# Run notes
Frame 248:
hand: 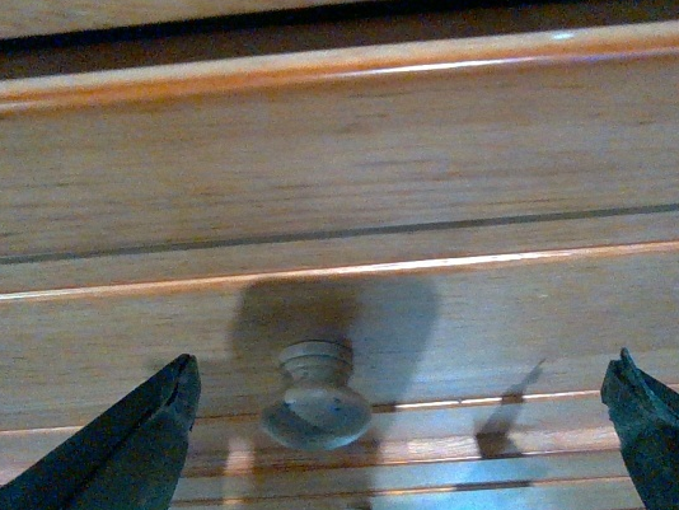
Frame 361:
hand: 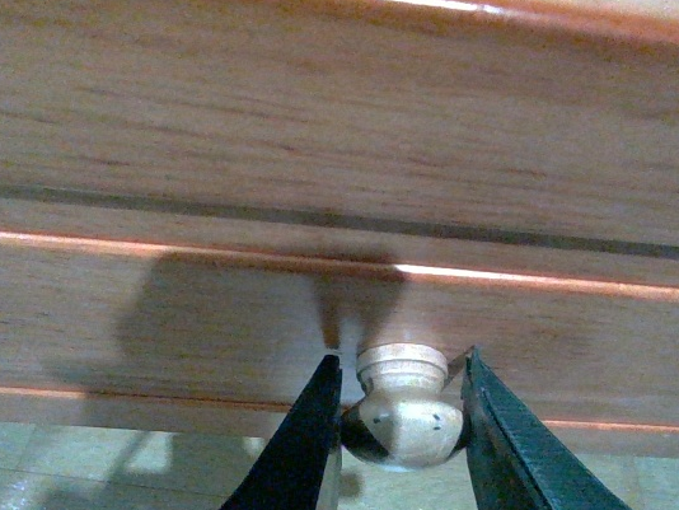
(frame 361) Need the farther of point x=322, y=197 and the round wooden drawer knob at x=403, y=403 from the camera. My answer is the round wooden drawer knob at x=403, y=403.
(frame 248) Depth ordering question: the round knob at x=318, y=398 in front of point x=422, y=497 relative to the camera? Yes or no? yes
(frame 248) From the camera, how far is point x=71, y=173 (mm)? 68 mm.
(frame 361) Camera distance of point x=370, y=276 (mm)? Its depth is about 75 mm.
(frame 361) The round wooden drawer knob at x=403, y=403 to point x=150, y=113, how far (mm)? It's about 58 mm.
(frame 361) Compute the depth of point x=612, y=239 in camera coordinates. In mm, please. The depth is 67 mm.
